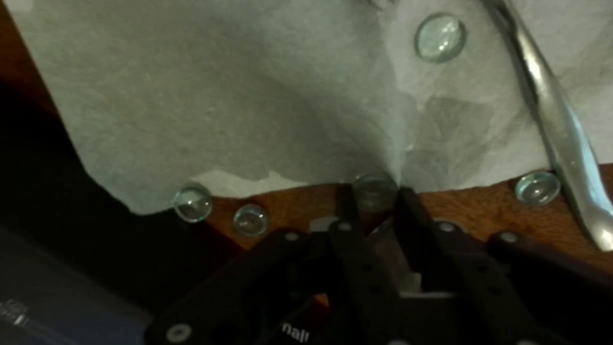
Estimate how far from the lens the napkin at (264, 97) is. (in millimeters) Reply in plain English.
Somewhere near 156 mm.
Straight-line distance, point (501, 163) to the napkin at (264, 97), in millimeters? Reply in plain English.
Around 109 mm.
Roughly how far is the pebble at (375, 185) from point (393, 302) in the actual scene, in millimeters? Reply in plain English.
About 88 mm, straight-line.
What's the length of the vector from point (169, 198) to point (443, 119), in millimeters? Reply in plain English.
The distance is about 129 mm.
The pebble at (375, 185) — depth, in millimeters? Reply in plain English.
Approximately 168 mm.
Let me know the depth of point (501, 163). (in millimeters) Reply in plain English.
Maybe 164 mm.
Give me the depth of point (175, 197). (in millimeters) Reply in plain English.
Point (175, 197) sits about 173 mm away.
